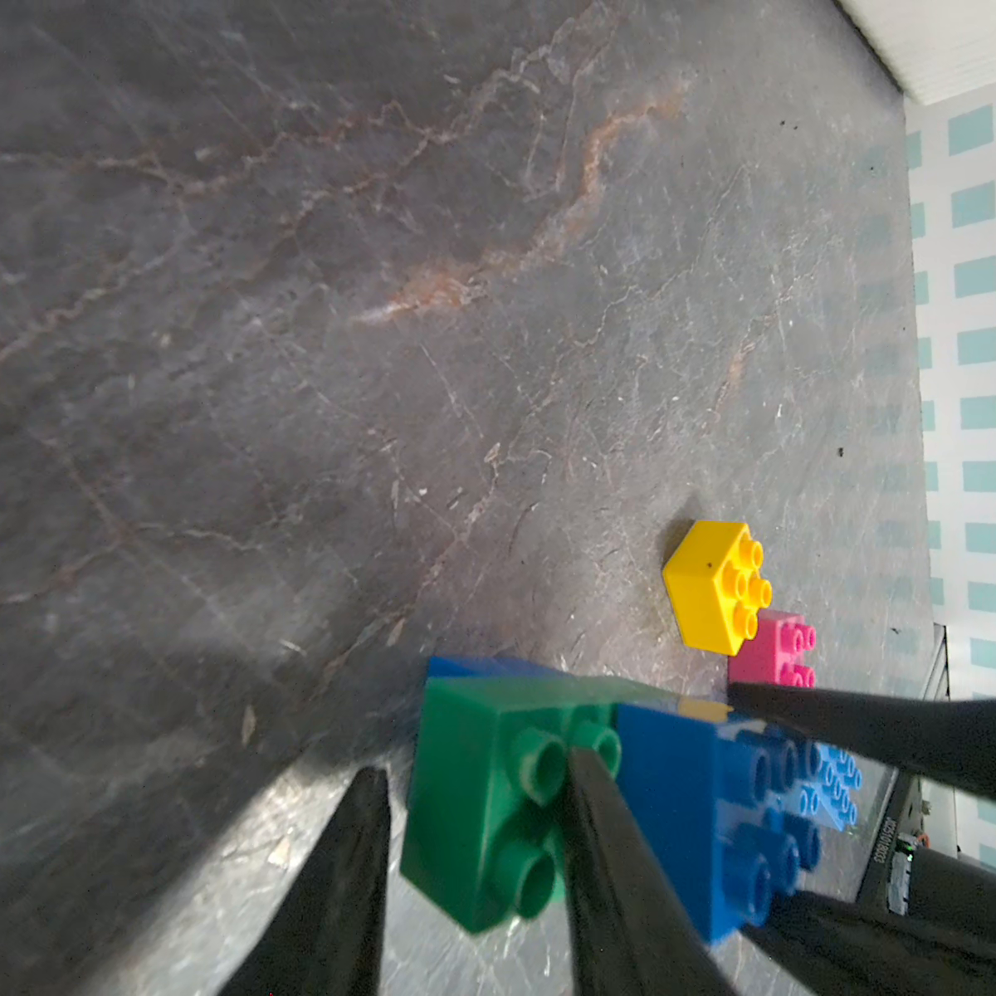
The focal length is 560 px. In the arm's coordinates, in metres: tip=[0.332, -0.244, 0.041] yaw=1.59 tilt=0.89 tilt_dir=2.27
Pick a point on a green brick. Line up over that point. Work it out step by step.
Green brick: pixel (500, 728)
Where the gripper would land: (466, 799)
Gap right in the picture: about -0.002 m
Gap up in the picture: about 0.014 m
Picture right, in the arm's axes = (cos(yaw), sin(yaw)) = (cos(1.59), sin(1.59)) = (-0.019, 1.000)
Picture up, in the arm's axes = (-sin(yaw), cos(yaw)) = (-1.000, -0.019)
Move = gap right * picture right + gap up * picture up = -0.002 * (-0.019, 1.000) + 0.014 * (-1.000, -0.019) = (-0.014, -0.002) m
New position = tip + move = (0.332, -0.244) + (-0.014, -0.002) = (0.318, -0.246) m
Distance to move = sqrt((-0.014)^2 + (-0.002)^2) = 0.014 m
Lined up already (within 0.02 m)? 0.014 < 0.02, so yes
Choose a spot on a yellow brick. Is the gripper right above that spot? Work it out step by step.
Yellow brick: pixel (716, 586)
Where the gripper would land: (466, 799)
Gap right in the picture: about 0.121 m
Gap up in the picture: about 0.022 m
Picture right, in the arm's axes = (cos(yaw), sin(yaw)) = (cos(1.59), sin(1.59)) = (-0.019, 1.000)
Picture up, in the arm's axes = (-sin(yaw), cos(yaw)) = (-1.000, -0.019)
Move = gap right * picture right + gap up * picture up = 0.121 * (-0.019, 1.000) + 0.022 * (-1.000, -0.019) = (-0.024, 0.121) m
New position = tip + move = (0.332, -0.244) + (-0.024, 0.121) = (0.308, -0.123) m
Distance to move = sqrt((-0.024)^2 + 0.121^2) = 0.123 m
Lined up (within 0.02 m)? 0.123 >= 0.02, so no
